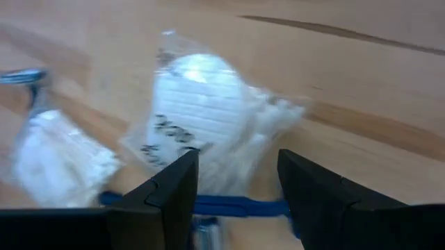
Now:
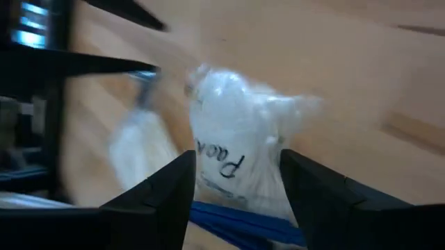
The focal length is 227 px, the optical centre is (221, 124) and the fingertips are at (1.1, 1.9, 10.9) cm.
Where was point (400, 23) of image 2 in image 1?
[243, 14]
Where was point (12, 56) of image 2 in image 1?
out of view
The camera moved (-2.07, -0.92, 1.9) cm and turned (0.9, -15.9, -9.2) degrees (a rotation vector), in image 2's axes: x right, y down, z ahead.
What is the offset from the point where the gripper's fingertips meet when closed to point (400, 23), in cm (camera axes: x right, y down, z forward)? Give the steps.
Match in image 1: (243, 14)
Lens distortion: small
With the camera's turn undone = (243, 14) rotated by (-0.9, 15.9, 9.2) degrees = (328, 20)
Disparity in x = 328 - 400 = -72 px
Pixels from centre = 328 - 221 = 107 px
Depth = (focal length * move right - pixels from centre * move ahead) / disparity = (227 * (-2.07) - 107 * 1.9) / (-72) = (-469.89 - 203.3) / (-72) = -673.19 / (-72) = 9.3 cm
Right of the camera = (x - centre x) * depth / focal length = (400 - 221) * 9.3 / 227 = 7.3 cm
Down from the camera = (y - centre y) * depth / focal length = (23 - 124) * 9.3 / 227 = -4.1 cm
Offset = (right, down, depth) - fingertips = (7.3, -4.1, 9.3) - (1.1, 1.9, 10.9) = (6.2, -6.0, -1.6) cm
Is that point where the fingertips would close? no
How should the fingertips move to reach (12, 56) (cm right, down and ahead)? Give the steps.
Match in image 1: out of view, so can't triangulate
Depth ~ 11.3 cm
Right of the camera ~ -10.6 cm
Down from the camera ~ -3.4 cm
Offset = (right, down, depth) - fingertips = (-10.6, -3.4, 11.3) - (1.1, 1.9, 10.9) = (-11.7, -5.3, 0.4) cm
Is that point where the fingertips would close? no
